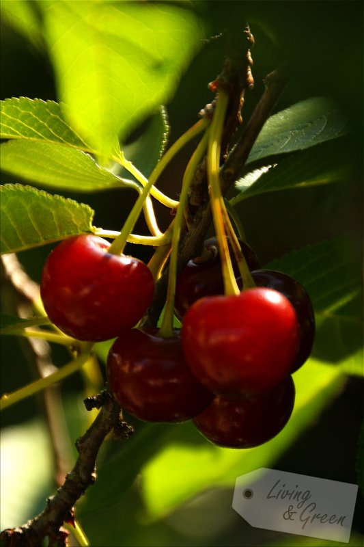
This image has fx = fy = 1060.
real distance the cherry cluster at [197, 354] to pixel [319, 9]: 7.6 cm
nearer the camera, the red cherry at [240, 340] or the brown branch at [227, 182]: The red cherry
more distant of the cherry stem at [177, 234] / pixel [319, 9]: The cherry stem at [177, 234]
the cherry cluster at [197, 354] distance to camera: 18.9 cm
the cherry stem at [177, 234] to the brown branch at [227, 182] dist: 1.5 cm
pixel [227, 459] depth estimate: 30.5 cm
